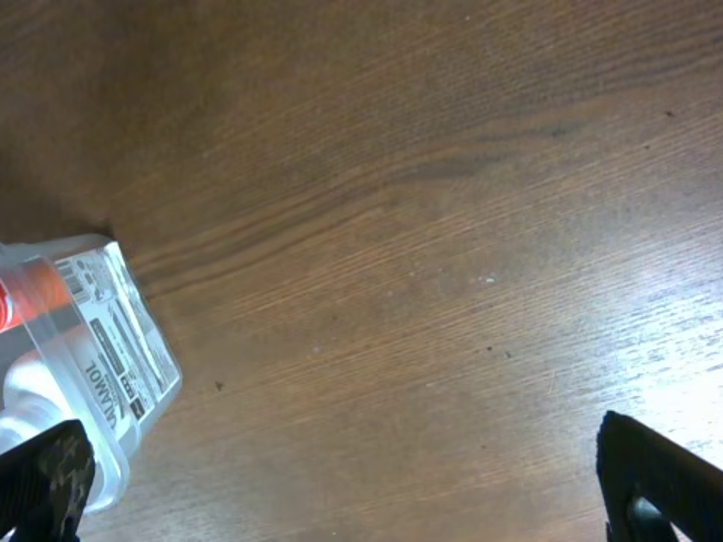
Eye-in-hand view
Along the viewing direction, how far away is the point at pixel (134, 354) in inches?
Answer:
Around 10.2 inches.
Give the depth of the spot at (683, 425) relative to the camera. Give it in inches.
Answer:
It's 11.5 inches away.
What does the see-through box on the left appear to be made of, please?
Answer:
Clear plastic
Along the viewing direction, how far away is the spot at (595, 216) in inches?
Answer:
About 10.6 inches.
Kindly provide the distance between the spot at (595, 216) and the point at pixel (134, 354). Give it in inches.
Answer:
~10.2 inches
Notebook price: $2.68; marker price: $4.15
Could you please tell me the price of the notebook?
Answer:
$2.68
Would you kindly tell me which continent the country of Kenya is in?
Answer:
Africa
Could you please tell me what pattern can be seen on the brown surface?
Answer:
It has a streaky wood grain pattern running diagonally.
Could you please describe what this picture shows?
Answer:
A clear plastic box holding a few items sits at the left edge of a brown wooden surface, with dark gripper fingers visible in the lower corners.
